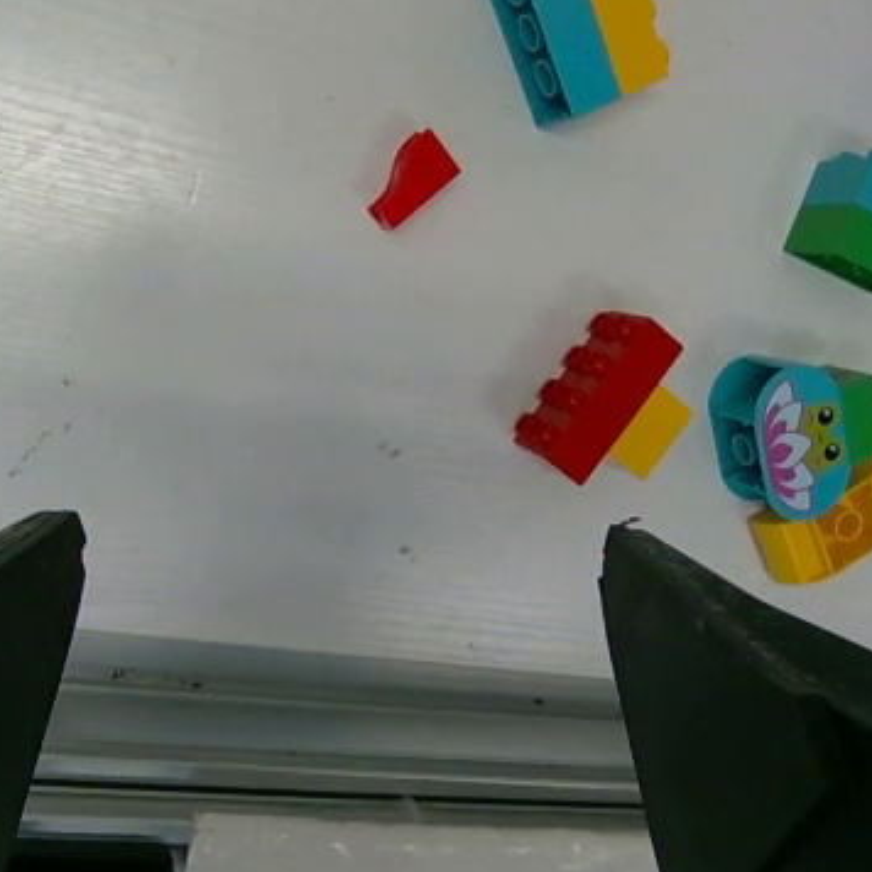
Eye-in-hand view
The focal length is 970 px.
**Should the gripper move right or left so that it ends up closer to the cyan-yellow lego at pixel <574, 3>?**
right

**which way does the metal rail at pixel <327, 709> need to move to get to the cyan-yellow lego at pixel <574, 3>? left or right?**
right

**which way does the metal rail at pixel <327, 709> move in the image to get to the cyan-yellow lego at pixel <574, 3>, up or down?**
up

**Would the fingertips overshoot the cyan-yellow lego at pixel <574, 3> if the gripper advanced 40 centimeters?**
yes

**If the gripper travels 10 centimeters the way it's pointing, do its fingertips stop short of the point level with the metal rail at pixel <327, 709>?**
no

